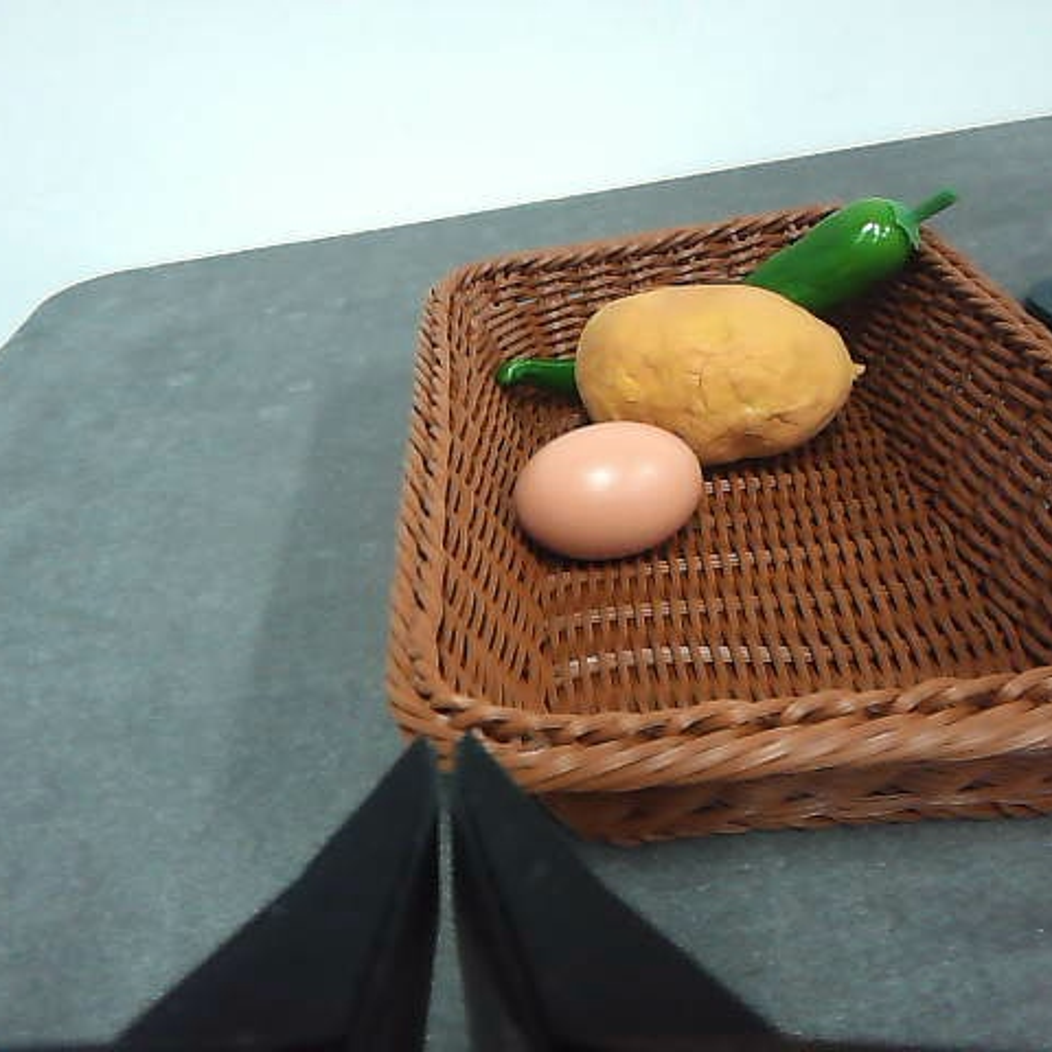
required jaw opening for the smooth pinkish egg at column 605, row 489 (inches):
2
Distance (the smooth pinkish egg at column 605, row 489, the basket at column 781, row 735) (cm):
12
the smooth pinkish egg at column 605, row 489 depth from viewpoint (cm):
30
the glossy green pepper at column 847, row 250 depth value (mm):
364
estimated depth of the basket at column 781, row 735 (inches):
7
